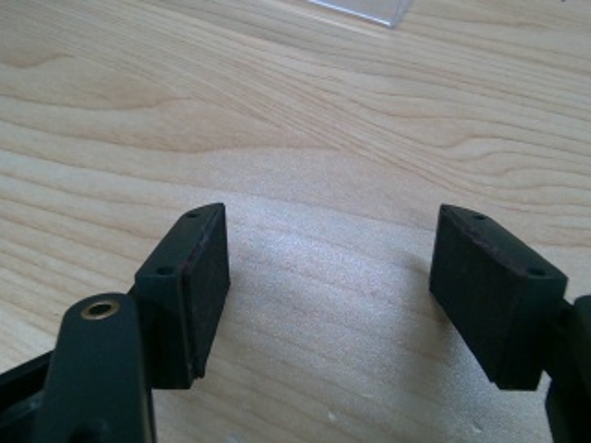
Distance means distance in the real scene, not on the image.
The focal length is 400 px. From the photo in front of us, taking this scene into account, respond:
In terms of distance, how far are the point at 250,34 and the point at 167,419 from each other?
135mm

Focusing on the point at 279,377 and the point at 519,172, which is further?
the point at 519,172

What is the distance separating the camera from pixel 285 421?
9.2cm

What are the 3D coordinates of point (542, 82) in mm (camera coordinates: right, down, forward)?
(90, -51, 145)

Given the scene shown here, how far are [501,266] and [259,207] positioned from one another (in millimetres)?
69

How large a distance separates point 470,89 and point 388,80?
0.029 metres

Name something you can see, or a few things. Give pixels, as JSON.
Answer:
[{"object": "clear plastic strip", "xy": [359, 8]}]

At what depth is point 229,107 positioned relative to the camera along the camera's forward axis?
0.137m

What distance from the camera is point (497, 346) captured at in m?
0.071

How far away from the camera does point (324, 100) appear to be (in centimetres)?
13.9

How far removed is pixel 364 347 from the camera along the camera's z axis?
10.0 cm

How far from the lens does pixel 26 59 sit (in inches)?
5.90

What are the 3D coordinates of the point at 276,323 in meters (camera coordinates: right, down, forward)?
(-0.005, 0.026, 0.103)

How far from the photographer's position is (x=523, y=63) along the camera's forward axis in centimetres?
14.9

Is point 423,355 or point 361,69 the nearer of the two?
point 423,355

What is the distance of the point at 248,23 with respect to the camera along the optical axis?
6.27 inches

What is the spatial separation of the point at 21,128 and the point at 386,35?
13.6 cm
